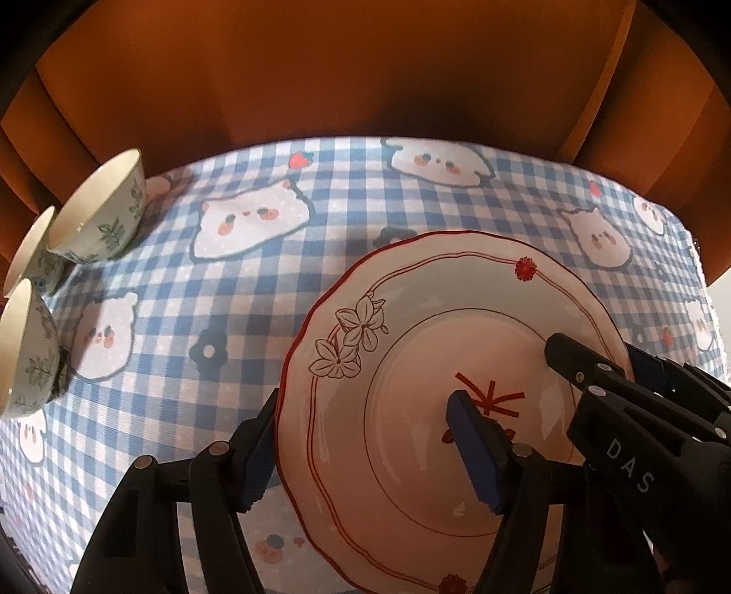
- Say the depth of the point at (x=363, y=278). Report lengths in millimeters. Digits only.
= 124
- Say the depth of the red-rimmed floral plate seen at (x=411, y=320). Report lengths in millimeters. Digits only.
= 134
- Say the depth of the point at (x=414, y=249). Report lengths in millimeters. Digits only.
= 130
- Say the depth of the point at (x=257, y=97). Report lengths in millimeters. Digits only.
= 191
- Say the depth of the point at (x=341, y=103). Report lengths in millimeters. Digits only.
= 211
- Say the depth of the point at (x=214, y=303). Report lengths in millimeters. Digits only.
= 167
